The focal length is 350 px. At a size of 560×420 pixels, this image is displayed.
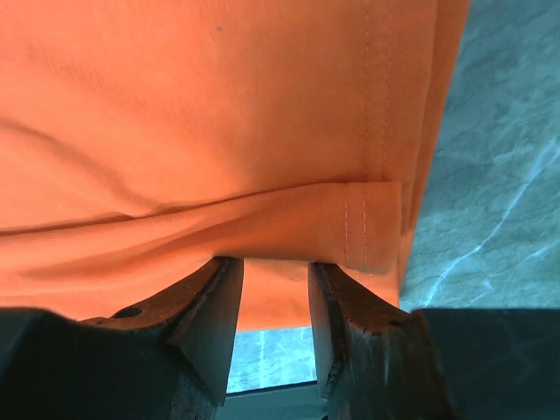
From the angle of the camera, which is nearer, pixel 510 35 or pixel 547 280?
pixel 510 35

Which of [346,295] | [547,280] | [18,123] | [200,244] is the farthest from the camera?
[547,280]

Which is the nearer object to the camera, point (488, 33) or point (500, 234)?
point (488, 33)

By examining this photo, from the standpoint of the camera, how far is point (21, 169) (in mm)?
124

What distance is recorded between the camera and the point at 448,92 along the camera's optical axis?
0.105 metres

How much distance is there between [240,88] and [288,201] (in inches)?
1.75

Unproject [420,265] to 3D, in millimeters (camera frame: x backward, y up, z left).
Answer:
(-165, -27, -68)

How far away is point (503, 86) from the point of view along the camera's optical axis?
0.341ft

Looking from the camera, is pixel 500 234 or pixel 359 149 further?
pixel 500 234

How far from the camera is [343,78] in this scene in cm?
10.0

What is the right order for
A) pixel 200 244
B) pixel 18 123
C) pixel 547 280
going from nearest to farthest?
pixel 18 123 → pixel 200 244 → pixel 547 280

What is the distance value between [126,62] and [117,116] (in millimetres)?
19

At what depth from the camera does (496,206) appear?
13.8 centimetres

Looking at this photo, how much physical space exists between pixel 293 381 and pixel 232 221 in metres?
0.184

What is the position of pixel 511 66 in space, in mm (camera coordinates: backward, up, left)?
(-100, 42, -68)

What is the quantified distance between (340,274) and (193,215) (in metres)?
0.063

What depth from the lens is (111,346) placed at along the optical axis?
46 mm

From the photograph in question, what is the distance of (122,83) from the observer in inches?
4.06

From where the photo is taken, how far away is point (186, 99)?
106 millimetres

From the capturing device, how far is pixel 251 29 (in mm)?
92

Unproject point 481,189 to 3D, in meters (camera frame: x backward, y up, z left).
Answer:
(-0.132, 0.008, -0.078)

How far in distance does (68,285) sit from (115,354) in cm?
14.1

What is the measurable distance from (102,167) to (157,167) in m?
0.020
